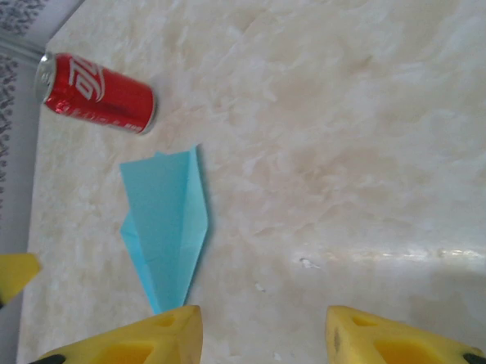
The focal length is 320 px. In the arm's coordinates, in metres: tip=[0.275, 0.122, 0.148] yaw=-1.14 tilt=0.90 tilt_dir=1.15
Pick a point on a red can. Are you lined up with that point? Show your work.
Red can: pixel (98, 94)
Where the gripper would land if lowered vertically: (406, 286)
Error right in the image: about -0.275 m
Error up in the image: about 0.190 m
Image right, in the arm's axes = (cos(yaw), sin(yaw)) = (cos(-1.14), sin(-1.14)) = (0.418, -0.909)
Image up, in the arm's axes = (-sin(yaw), cos(yaw)) = (0.909, 0.418)
Move = error right * image right + error up * image up = -0.275 * (0.418, -0.909) + 0.190 * (0.909, 0.418) = (0.058, 0.329) m
Target = tip + move = (0.275, 0.122) + (0.058, 0.329) = (0.333, 0.451) m
Length of the move = sqrt(0.058^2 + 0.329^2) = 0.334 m
Lined up (within 0.02 m)? 0.334 >= 0.02, so no
